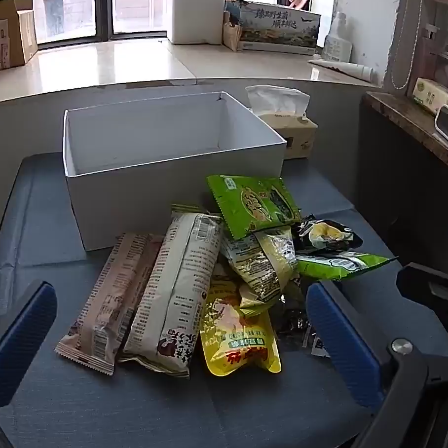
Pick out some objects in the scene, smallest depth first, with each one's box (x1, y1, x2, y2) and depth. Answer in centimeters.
green snack bag: [297, 252, 395, 280]; 25.6 cm
white snack package: [120, 209, 222, 376]; 25.7 cm
yellow snack bag: [200, 264, 281, 376]; 26.7 cm
black snack bag: [292, 215, 363, 253]; 32.6 cm
green snack bag: [207, 175, 301, 240]; 33.6 cm
brown cardboard box: [259, 113, 317, 159]; 54.3 cm
tissue pack: [246, 85, 318, 159]; 54.9 cm
open white box: [63, 92, 286, 251]; 55.0 cm

